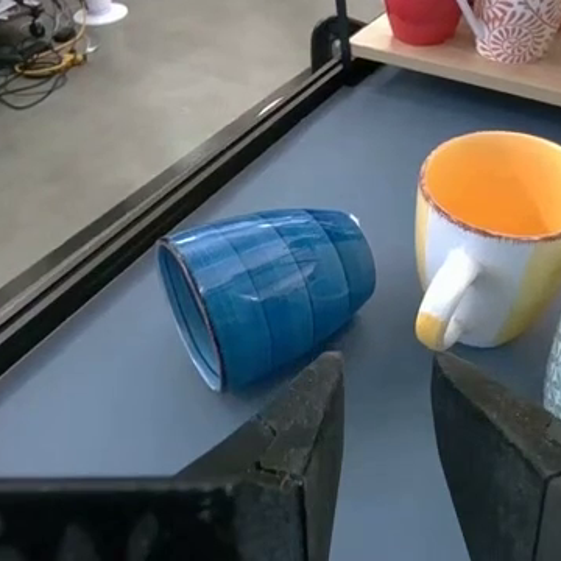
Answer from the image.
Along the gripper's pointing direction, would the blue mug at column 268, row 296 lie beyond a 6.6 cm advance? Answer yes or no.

yes

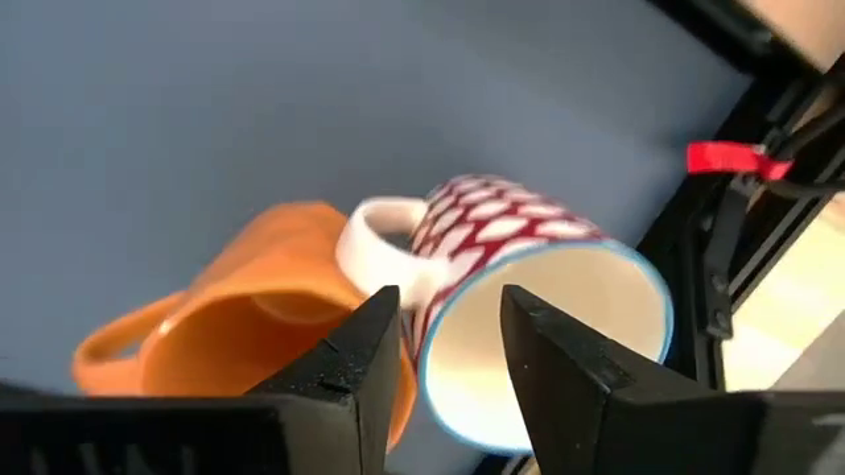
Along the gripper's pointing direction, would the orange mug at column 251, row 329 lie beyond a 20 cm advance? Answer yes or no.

no

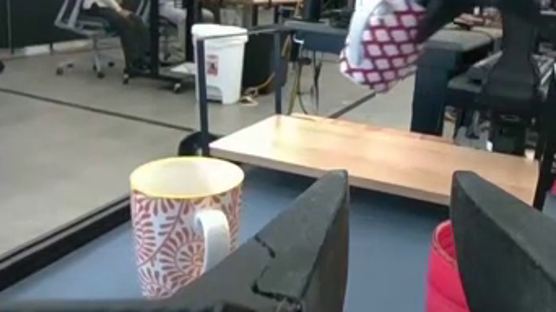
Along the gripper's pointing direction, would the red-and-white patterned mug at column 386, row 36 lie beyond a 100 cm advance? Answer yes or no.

no

